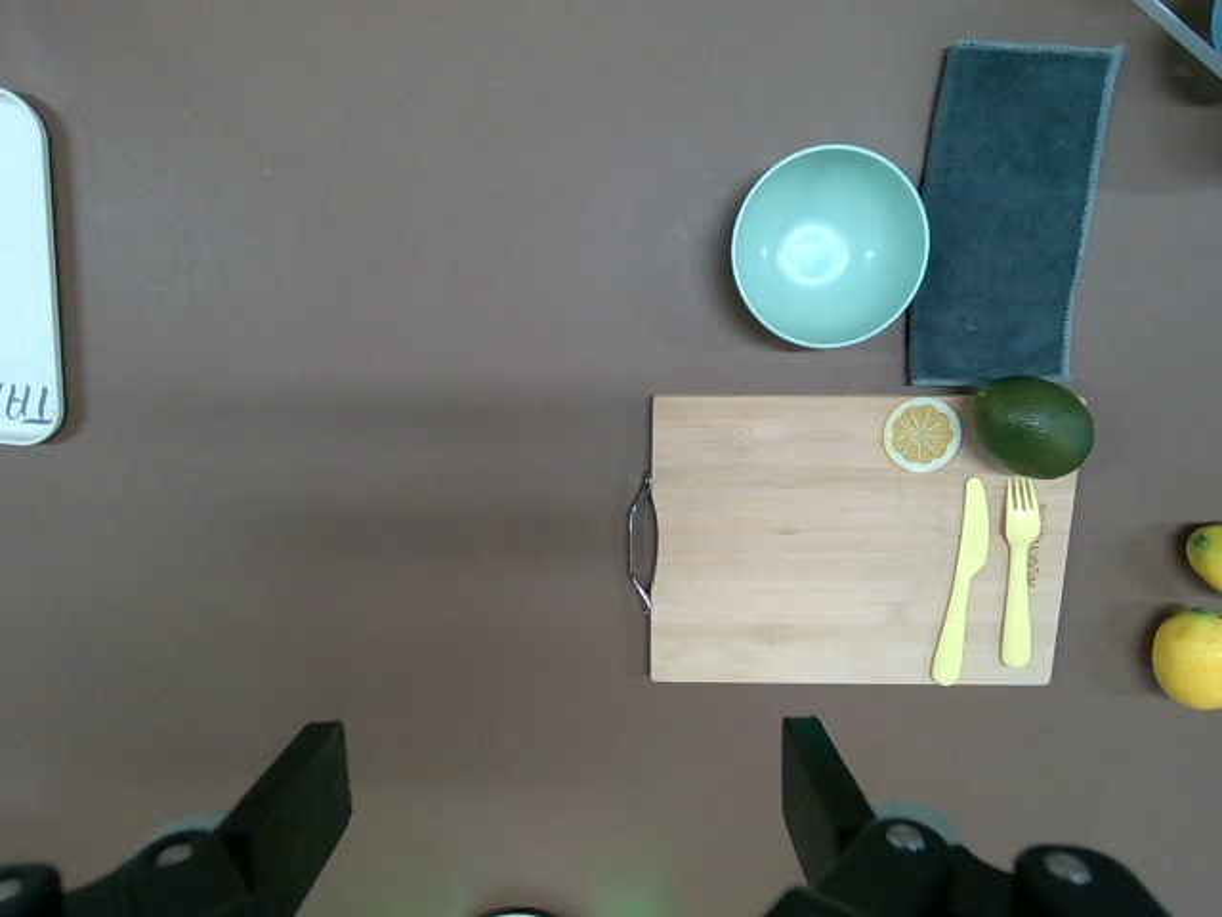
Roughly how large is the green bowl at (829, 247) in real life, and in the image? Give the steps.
Actual span ≈ 13.5 cm
Edges: (830, 146), (830, 346)
Apparent span = 346 - 146 = 200 px
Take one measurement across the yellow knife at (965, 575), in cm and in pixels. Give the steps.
Actual span ≈ 16.8 cm
Edges: (945, 685), (983, 484)
Apparent span = √((983 - 945)² + (685 - 484)²) = 205 px
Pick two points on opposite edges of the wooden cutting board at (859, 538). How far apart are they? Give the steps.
Actual span ≈ 32.5 cm
Edges: (656, 537), (1067, 541)
Apparent span = √((1067 - 656)² + (541 - 537)²) = 411 px
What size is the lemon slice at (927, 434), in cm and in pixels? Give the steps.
Actual span ≈ 5.9 cm
Edges: (883, 434), (961, 434)
Apparent span = 961 - 883 = 78 px
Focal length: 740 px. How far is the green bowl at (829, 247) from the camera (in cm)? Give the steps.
Distance = focal length · actual span / apparent span = 740 · 13.5 / 200 = 50.0 cm
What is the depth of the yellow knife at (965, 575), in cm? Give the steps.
Distance = focal length · actual span / apparent span = 740 · 16.8 / 205 = 60.6 cm
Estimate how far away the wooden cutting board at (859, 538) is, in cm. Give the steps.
Distance = focal length · actual span / apparent span = 740 · 32.5 / 411 = 58.5 cm
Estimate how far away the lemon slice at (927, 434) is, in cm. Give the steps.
Distance = focal length · actual span / apparent span = 740 · 5.9 / 78 = 56.0 cm
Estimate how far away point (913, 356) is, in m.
0.56
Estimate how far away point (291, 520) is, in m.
0.60
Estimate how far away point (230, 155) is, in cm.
54.7
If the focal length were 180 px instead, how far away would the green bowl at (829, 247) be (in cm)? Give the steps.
Distance = focal length · actual span / apparent span = 180 · 13.5 / 200 = 12.2 cm
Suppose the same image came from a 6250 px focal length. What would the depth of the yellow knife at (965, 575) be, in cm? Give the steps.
Distance = focal length · actual span / apparent span = 6250 · 16.8 / 205 = 512.2 cm
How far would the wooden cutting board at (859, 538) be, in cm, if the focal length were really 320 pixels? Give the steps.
Distance = focal length · actual span / apparent span = 320 · 32.5 / 411 = 25.3 cm
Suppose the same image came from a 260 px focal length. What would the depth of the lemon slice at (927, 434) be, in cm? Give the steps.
Distance = focal length · actual span / apparent span = 260 · 5.9 / 78 = 19.7 cm
